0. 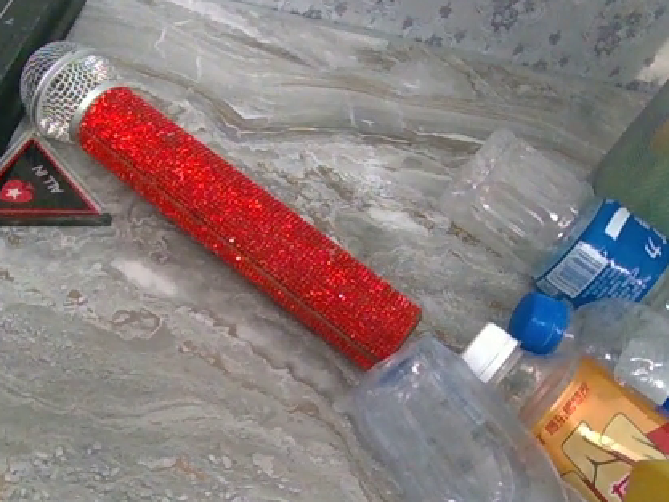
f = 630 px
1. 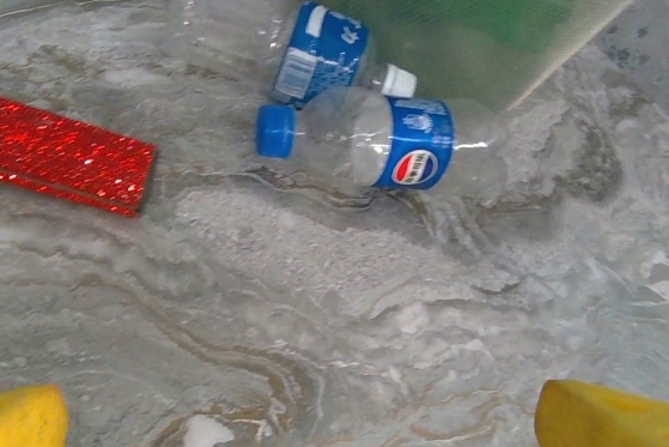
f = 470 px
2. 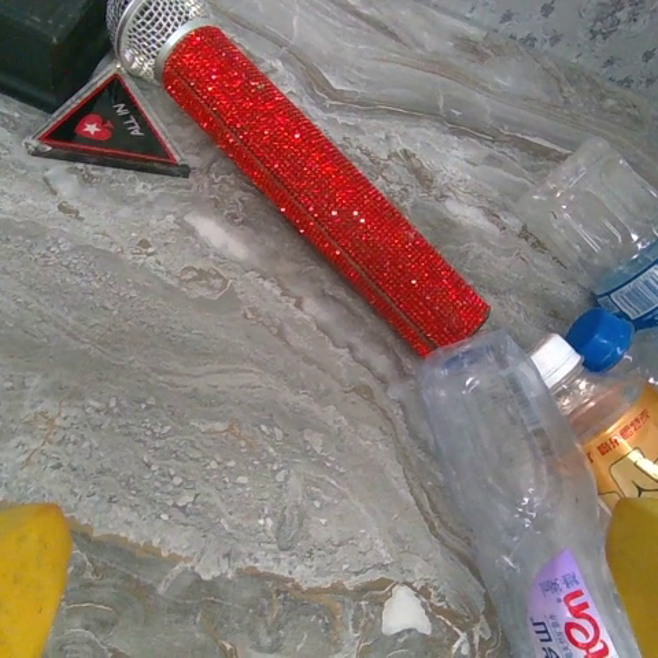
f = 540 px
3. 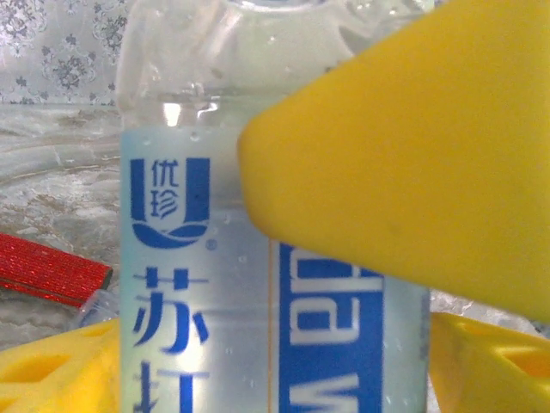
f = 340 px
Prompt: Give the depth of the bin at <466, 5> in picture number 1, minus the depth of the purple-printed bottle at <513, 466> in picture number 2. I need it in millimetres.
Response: 72 millimetres

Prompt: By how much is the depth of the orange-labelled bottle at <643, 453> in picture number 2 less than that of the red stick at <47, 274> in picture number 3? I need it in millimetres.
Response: 46 millimetres

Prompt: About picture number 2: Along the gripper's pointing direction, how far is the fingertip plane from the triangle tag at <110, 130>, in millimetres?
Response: 190 millimetres

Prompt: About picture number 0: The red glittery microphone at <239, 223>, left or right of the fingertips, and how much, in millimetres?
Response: left: 29 millimetres

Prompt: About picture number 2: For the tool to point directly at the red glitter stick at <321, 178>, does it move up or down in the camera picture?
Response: up

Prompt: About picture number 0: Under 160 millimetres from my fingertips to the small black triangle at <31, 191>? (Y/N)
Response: N

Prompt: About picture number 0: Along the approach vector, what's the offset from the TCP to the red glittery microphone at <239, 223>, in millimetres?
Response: 202 millimetres

